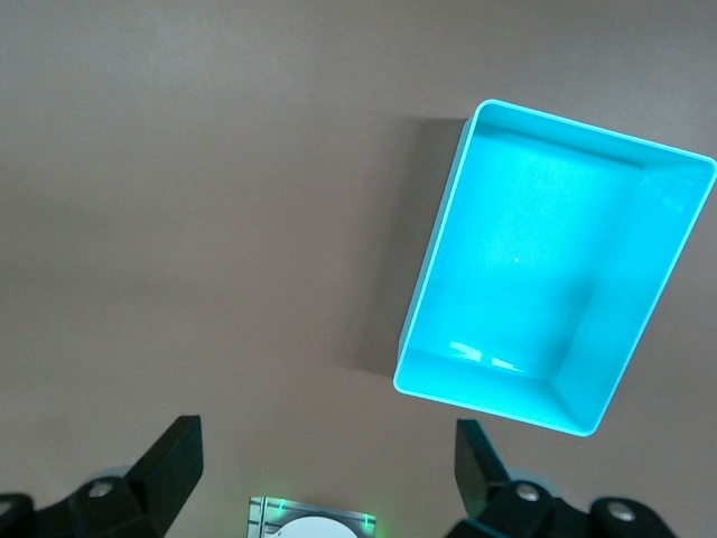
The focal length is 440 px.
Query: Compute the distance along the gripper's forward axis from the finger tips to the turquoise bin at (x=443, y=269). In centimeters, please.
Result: approximately 38.7 cm
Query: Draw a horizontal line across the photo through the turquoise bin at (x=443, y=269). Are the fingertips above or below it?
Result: below
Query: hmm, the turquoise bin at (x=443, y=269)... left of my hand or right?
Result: right
